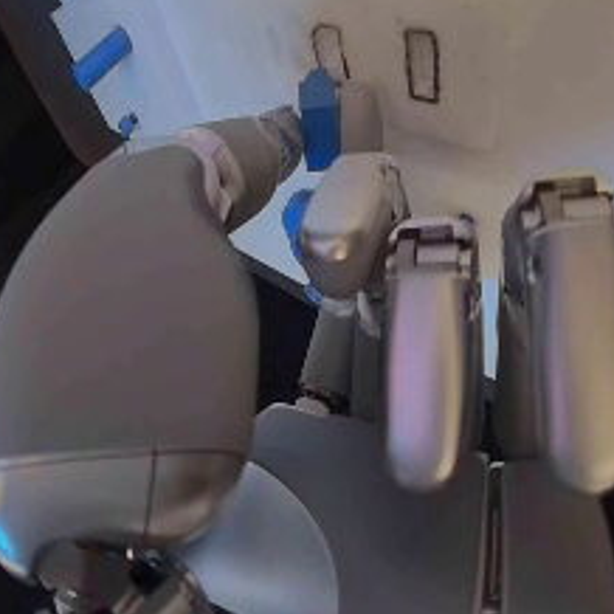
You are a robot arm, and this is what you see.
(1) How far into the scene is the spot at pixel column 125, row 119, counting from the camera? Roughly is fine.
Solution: ~0.25 m
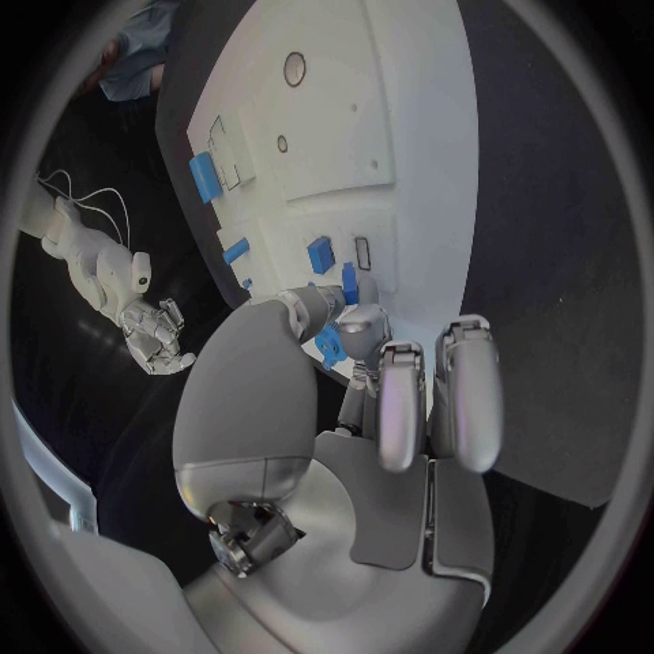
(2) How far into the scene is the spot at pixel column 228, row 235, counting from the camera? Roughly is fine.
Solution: ~0.28 m
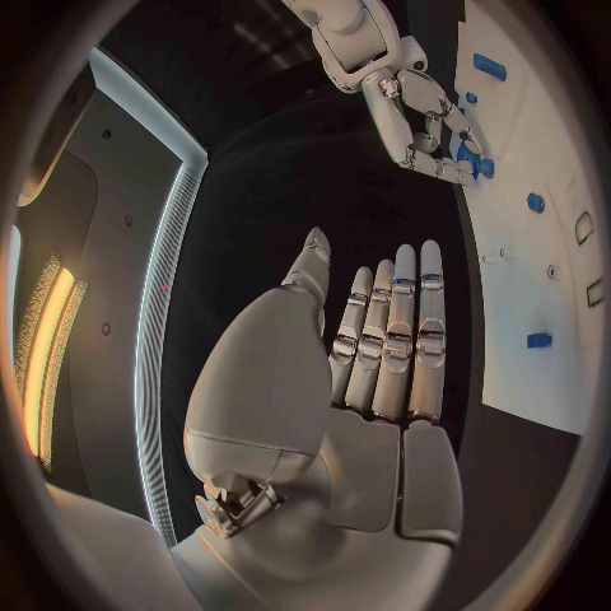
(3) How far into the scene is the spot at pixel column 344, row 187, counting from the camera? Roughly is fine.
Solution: ~0.59 m
